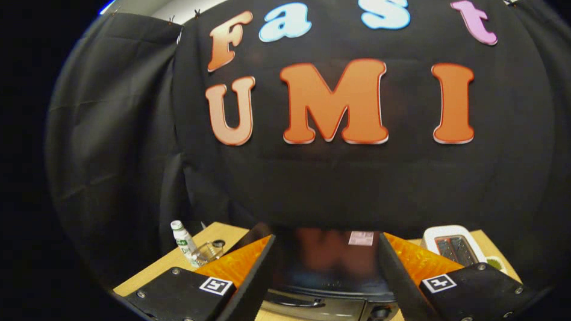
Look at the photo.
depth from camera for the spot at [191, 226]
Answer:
The distance from the camera to the spot at [191, 226] is 1006 millimetres.
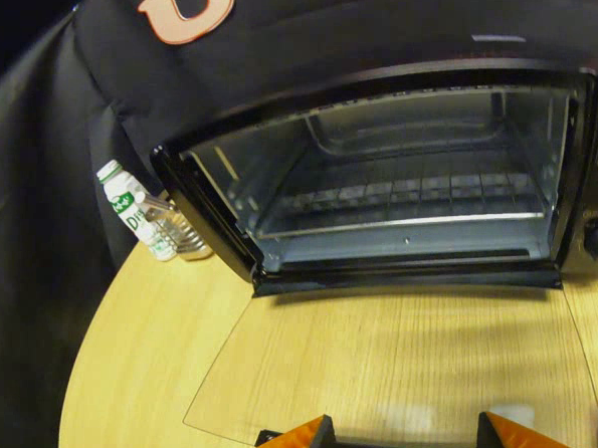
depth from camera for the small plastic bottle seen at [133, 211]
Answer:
The distance from the camera to the small plastic bottle seen at [133, 211] is 417 millimetres.
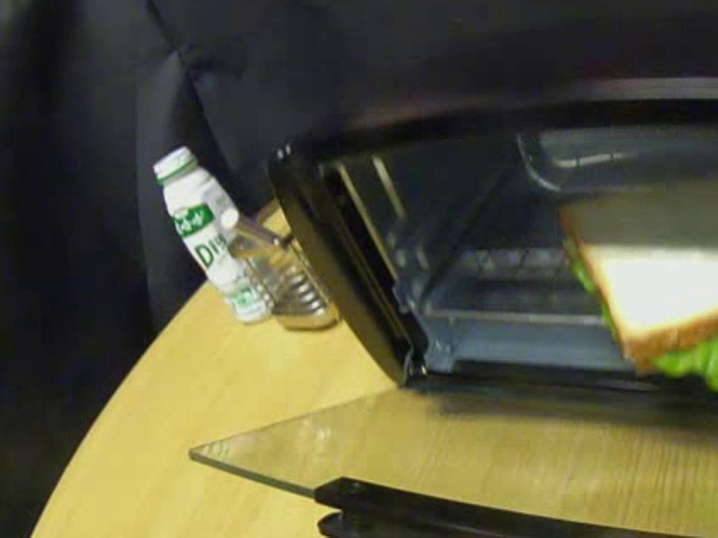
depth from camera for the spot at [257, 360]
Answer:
The distance from the camera to the spot at [257, 360] is 465 millimetres.
